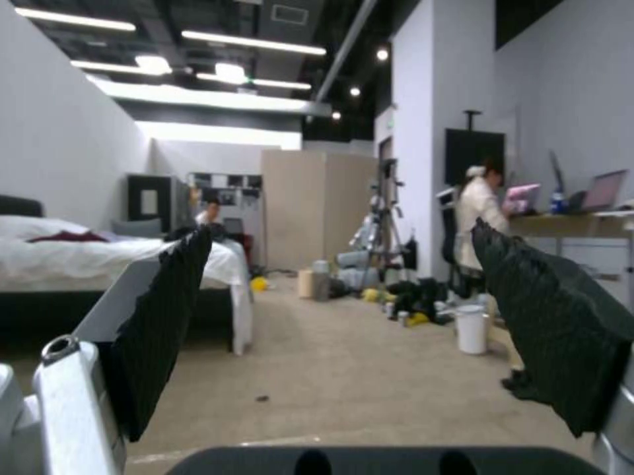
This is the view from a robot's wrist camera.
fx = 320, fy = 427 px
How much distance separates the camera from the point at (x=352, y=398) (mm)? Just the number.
1578
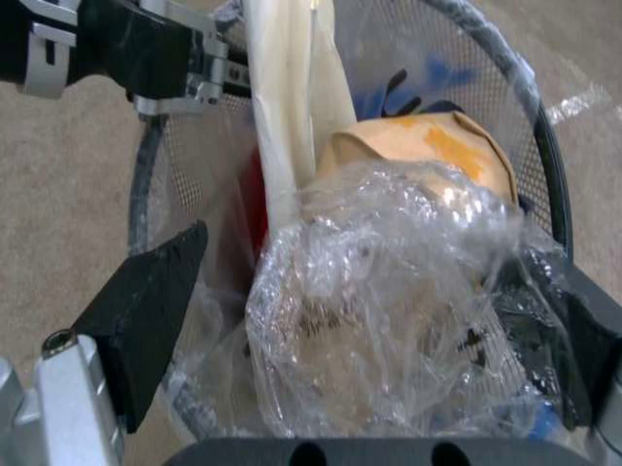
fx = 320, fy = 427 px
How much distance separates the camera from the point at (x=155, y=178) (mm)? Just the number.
177
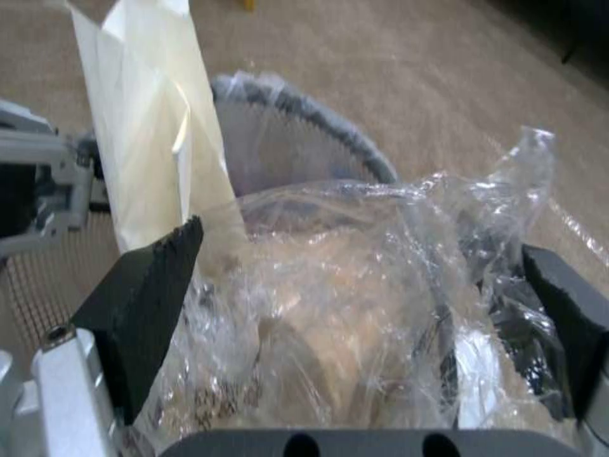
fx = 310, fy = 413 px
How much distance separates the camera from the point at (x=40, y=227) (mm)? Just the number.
143
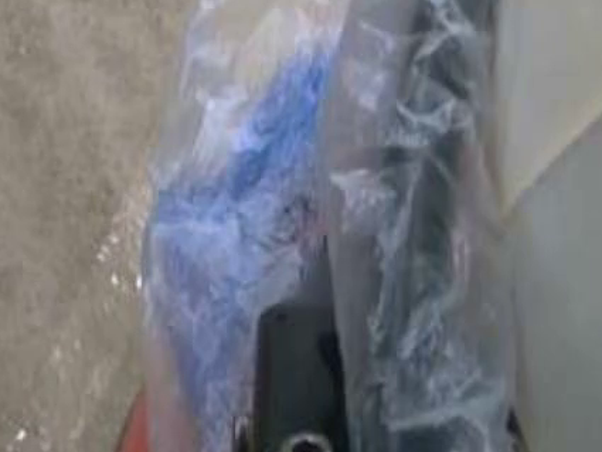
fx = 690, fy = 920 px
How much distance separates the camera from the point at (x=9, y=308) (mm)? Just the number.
468
